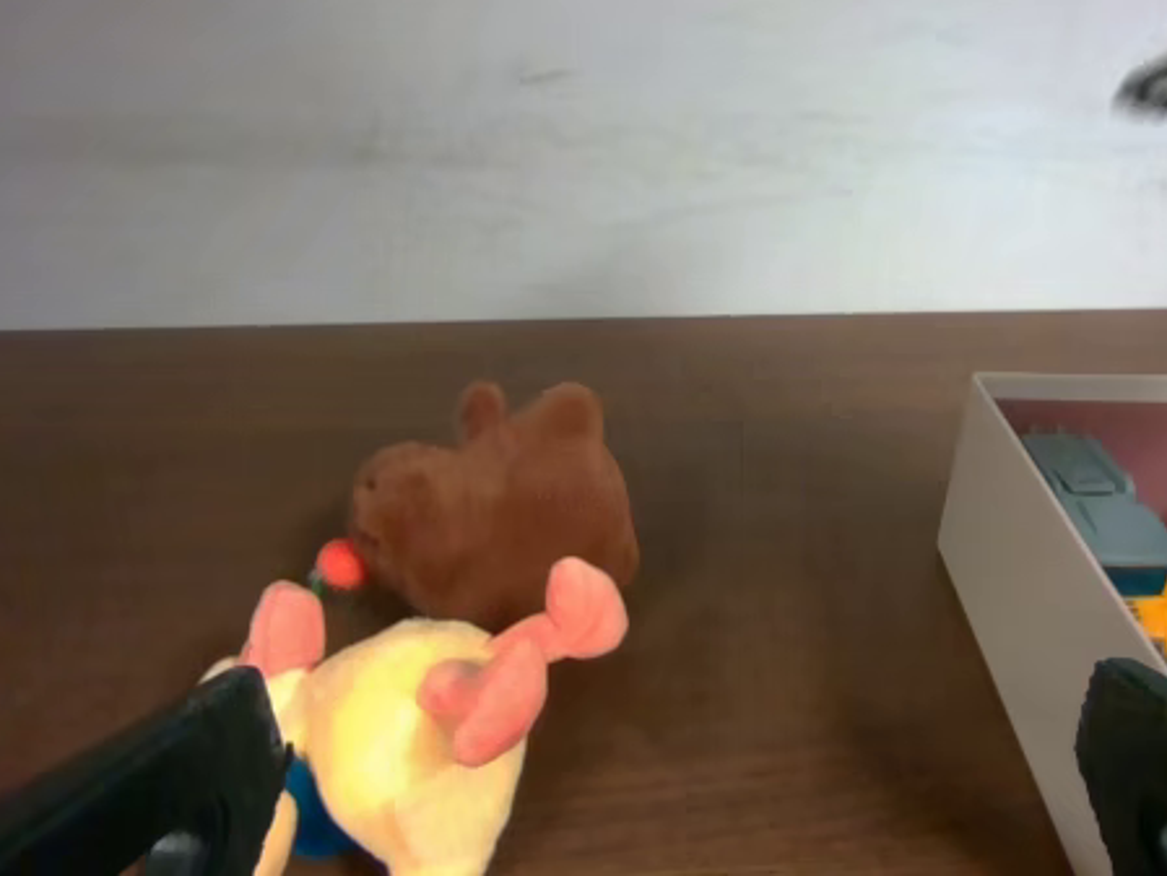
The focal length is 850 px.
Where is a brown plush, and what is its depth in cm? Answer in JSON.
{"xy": [487, 508], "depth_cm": 32.3}
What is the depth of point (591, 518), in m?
0.33
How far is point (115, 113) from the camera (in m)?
0.53
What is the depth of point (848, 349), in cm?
59.0
